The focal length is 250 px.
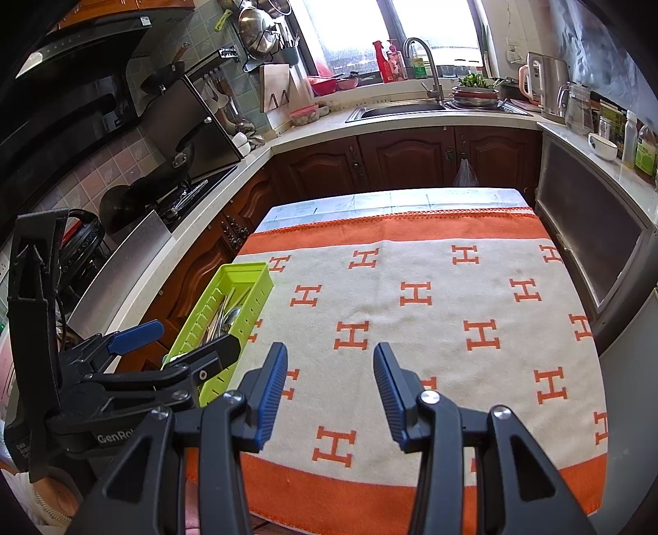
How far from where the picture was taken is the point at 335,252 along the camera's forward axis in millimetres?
462

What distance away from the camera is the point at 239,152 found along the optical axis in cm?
85.3

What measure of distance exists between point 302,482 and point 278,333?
218 millimetres

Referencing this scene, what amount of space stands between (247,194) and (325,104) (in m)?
0.80

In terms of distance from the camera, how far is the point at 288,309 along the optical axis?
399mm

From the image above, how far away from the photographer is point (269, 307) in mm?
414

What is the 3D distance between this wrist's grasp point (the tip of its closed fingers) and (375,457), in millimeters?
177

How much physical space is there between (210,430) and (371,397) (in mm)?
238

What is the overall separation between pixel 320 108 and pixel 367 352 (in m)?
1.26

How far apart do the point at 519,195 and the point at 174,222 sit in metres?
0.90

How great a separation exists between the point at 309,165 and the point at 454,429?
1022mm

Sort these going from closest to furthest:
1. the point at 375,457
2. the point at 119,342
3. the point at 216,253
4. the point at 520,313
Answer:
1. the point at 119,342
2. the point at 375,457
3. the point at 520,313
4. the point at 216,253

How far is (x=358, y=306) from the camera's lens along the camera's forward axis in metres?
0.36

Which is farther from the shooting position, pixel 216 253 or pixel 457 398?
pixel 216 253

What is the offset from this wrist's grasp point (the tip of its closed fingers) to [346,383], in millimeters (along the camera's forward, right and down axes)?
(160, 18, 85)

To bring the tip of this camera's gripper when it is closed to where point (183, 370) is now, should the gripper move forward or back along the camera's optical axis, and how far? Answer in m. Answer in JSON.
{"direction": "back", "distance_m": 0.028}

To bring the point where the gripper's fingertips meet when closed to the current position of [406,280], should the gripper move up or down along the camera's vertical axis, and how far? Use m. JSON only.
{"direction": "up", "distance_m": 0.041}

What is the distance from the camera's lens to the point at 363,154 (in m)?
0.85

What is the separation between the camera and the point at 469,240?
38.9 cm

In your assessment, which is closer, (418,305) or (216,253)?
(418,305)

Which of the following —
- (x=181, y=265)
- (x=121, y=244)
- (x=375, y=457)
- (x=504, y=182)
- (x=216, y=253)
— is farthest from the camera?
(x=504, y=182)

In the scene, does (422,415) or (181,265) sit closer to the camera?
(422,415)

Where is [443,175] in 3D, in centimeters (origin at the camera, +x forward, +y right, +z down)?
(83.7, 43.4, -41.5)

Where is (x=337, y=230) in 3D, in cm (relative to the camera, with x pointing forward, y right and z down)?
(50.9, 1.4, -11.0)

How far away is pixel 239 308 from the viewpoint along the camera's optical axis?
16.16 inches

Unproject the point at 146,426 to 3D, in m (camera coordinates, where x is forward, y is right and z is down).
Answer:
(0.057, -0.062, 0.048)

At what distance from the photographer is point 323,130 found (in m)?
0.83
